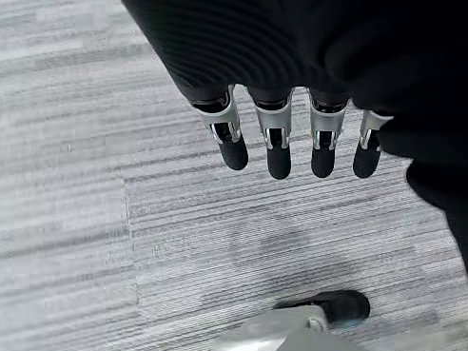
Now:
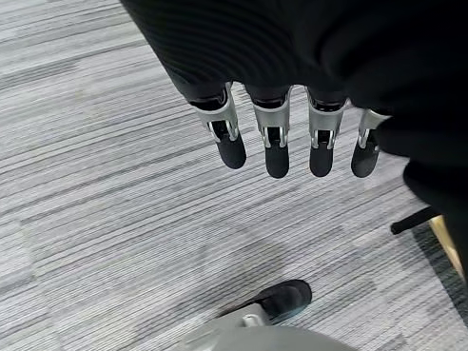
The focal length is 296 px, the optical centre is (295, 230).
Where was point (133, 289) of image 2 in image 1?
[206, 262]
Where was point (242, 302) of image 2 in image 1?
[300, 298]
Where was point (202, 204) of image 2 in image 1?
[279, 196]
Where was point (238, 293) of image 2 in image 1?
[297, 289]
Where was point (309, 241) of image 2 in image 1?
[376, 255]
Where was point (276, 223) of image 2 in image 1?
[347, 229]
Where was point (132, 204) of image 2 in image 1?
[219, 184]
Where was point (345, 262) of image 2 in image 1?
[410, 286]
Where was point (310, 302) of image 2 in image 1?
[367, 317]
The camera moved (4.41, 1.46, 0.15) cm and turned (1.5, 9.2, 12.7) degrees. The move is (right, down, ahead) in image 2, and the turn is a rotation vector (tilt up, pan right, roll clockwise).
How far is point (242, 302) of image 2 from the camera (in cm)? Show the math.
In image 1: (300, 298)
Lens distortion: small
Without the rotation = (300, 298) rotated by (-1.5, -9.2, -12.7) degrees = (268, 309)
Shift in x = 268 - 242 = 26 px
Pixels from centre = 268 - 295 = -27 px
Depth = (focal length * move right - pixels from centre * move ahead) / shift = (296 * 4.41 - (-27) * 0.15) / 26 = (1305.36 - (-4.05)) / 26 = 1309.41 / 26 = 50.4 cm
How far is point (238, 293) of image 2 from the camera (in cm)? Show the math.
In image 1: (297, 289)
Lens distortion: small
Without the rotation = (297, 289) rotated by (-1.5, -9.2, -12.7) degrees = (263, 301)
Shift in x = 263 - 238 = 25 px
Pixels from centre = 263 - 295 = -32 px
Depth = (focal length * move right - pixels from centre * move ahead) / shift = (296 * 4.41 - (-32) * 0.15) / 25 = (1305.36 - (-4.8)) / 25 = 1310.16 / 25 = 52.4 cm
